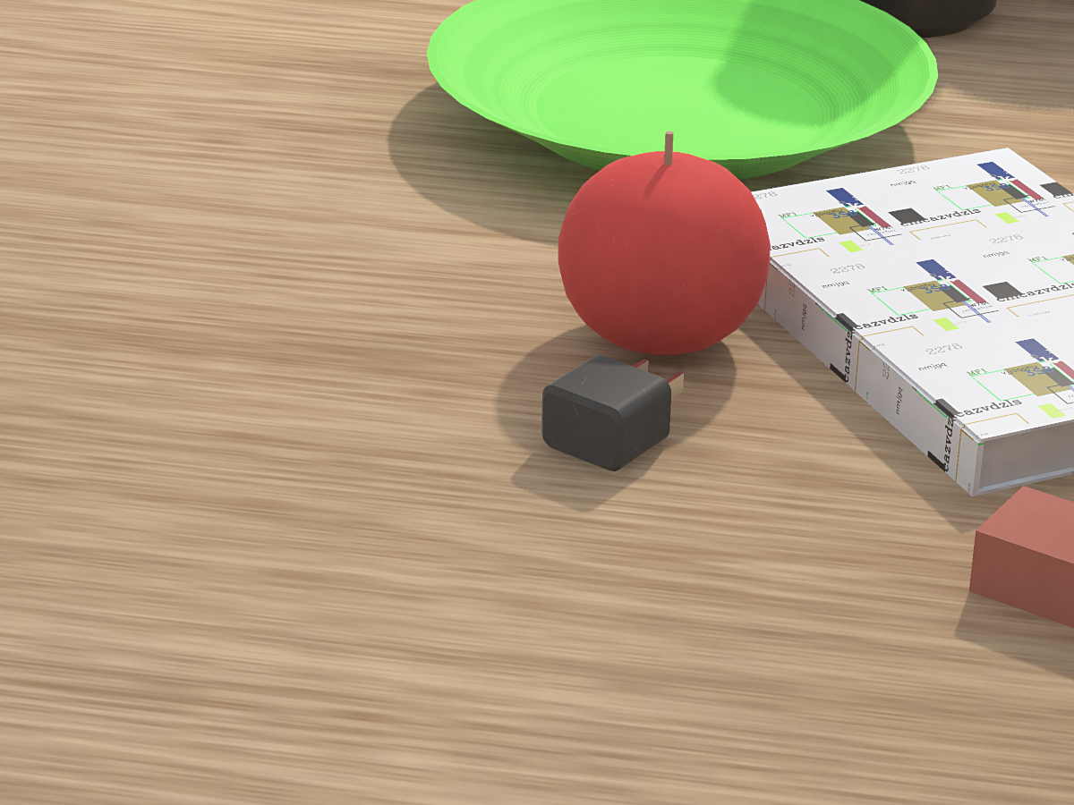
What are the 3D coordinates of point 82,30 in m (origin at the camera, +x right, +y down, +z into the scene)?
(-0.175, -0.143, 1.110)

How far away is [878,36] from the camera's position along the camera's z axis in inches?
41.94

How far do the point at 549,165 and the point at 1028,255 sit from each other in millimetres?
184

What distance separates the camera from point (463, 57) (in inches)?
41.07

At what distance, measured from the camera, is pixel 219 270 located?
0.930 m

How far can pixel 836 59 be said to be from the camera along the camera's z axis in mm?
1069

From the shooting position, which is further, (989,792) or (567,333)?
(567,333)

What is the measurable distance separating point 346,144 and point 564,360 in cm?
17.8

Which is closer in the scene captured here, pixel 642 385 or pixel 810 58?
pixel 642 385

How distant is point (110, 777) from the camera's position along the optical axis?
68.9 cm

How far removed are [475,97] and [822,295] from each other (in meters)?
0.186

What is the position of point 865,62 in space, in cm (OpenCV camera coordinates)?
(12.1, -12.5, 105.9)

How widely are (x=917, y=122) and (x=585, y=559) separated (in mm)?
330

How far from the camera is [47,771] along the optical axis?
0.691 m

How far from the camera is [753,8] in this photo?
109.8 centimetres

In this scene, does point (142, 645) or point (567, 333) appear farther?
point (567, 333)

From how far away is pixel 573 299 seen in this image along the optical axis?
871 mm
